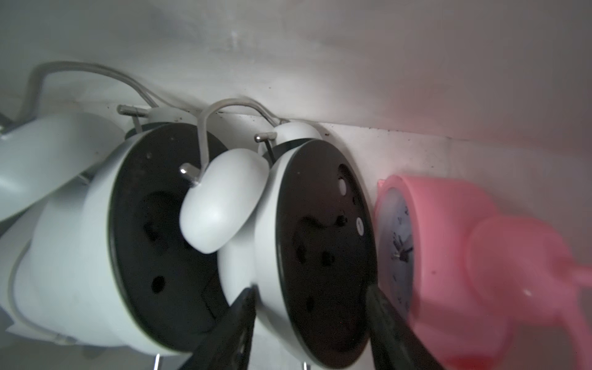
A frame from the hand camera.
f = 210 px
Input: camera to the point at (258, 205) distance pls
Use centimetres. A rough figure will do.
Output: 9cm from the camera.
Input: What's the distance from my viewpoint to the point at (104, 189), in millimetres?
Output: Close to 77mm.
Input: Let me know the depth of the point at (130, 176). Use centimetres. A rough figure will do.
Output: I'd estimate 8cm.
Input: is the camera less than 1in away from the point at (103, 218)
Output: No.
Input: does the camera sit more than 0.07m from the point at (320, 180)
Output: Yes.
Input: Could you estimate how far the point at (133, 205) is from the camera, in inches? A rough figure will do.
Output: I'd estimate 3in.
